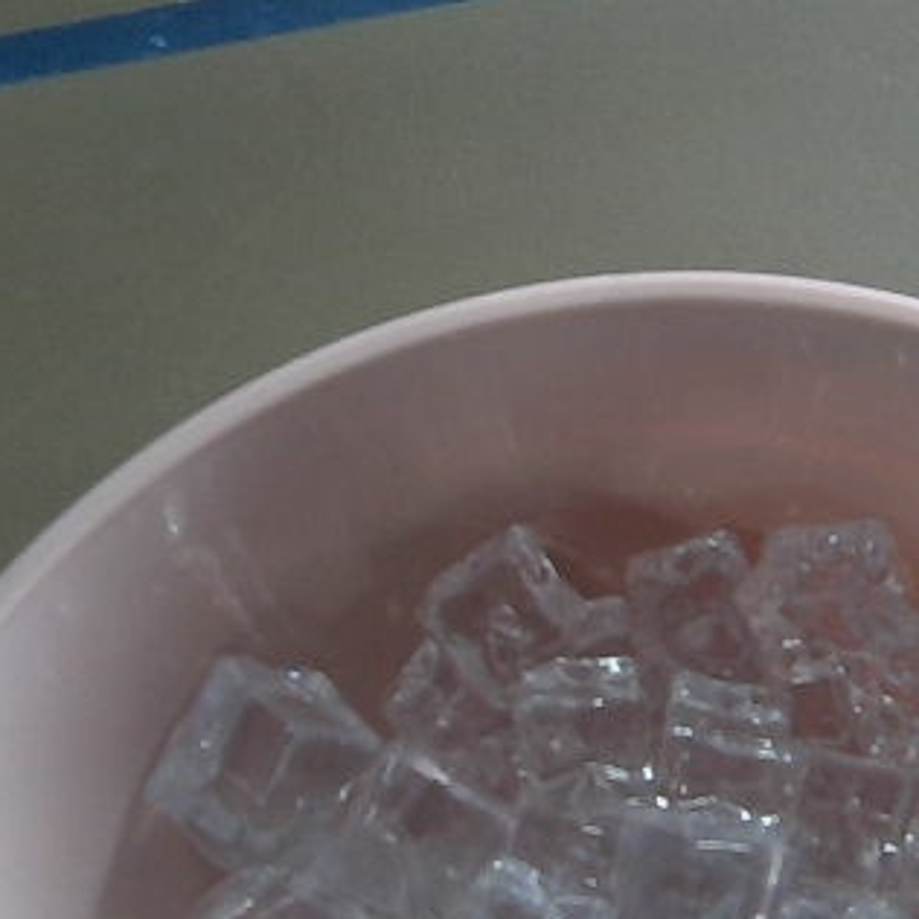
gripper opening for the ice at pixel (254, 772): 0.03 m
